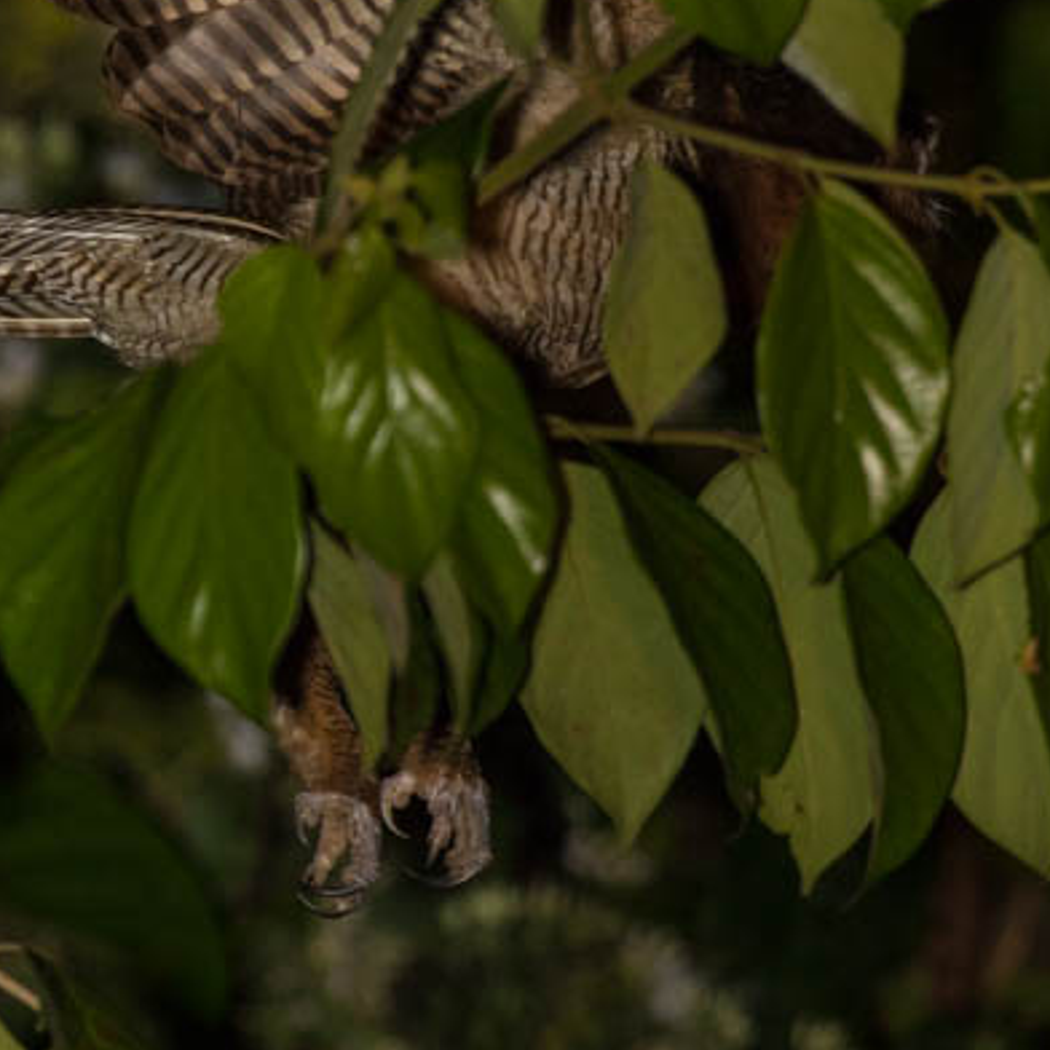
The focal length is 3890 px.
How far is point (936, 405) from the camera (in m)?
1.017
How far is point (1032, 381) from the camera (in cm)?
102.7
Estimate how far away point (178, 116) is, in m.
1.508
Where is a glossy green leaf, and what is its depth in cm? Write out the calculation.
Location: (818, 673)
Endpoints: (759, 459), (839, 855)
Size in pixels = √((839 - 759)² + (855 - 459)²) = 404 px
Actual size ≈ 12.0 cm
Depth = focal length · actual size / size in pixels = 3890 · 12.0 / 404 = 115.5 cm
